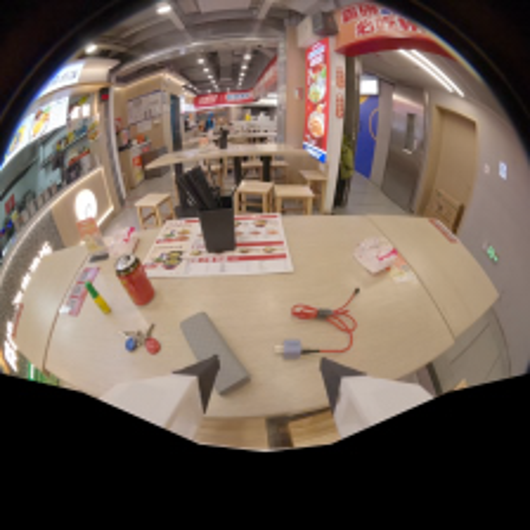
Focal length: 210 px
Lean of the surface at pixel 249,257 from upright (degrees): 89
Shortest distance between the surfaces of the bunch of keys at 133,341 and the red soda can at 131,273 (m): 0.067
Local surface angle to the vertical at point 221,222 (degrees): 2
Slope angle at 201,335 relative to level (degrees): 1
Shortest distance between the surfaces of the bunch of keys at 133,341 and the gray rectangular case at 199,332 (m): 0.056
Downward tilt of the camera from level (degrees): 42
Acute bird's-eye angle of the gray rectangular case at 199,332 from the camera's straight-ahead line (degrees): 37
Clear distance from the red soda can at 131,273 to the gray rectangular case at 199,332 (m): 0.123
